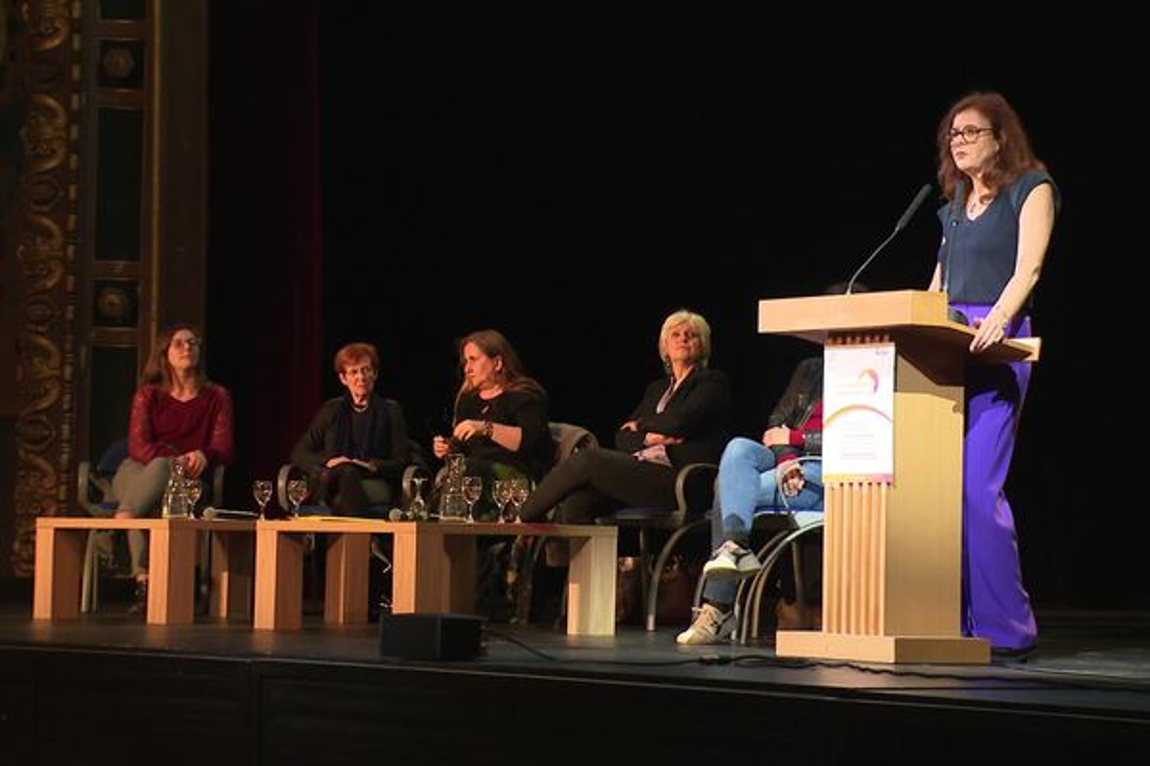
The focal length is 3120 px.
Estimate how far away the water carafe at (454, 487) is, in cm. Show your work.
Edges: (453, 454), (453, 520)
True size ≈ 18.5 cm
Size in the image = 520 - 454 = 66 px
Distance = focal length · true size / size in the image = 3120 · 18.5 / 66 = 874.5 cm
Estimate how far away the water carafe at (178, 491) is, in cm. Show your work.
Edges: (176, 458), (176, 517)
True size ≈ 17.5 cm
Size in the image = 517 - 458 = 59 px
Distance = focal length · true size / size in the image = 3120 · 17.5 / 59 = 925.4 cm
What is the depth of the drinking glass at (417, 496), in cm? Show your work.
Edges: (418, 477), (418, 520)
True size ≈ 12.1 cm
Size in the image = 520 - 477 = 43 px
Distance = focal length · true size / size in the image = 3120 · 12.1 / 43 = 878.0 cm
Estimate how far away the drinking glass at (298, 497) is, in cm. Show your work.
Edges: (296, 478), (298, 515)
True size ≈ 10.9 cm
Size in the image = √((298 - 296)² + (515 - 478)²) = 37 px
Distance = focal length · true size / size in the image = 3120 · 10.9 / 37 = 919.1 cm
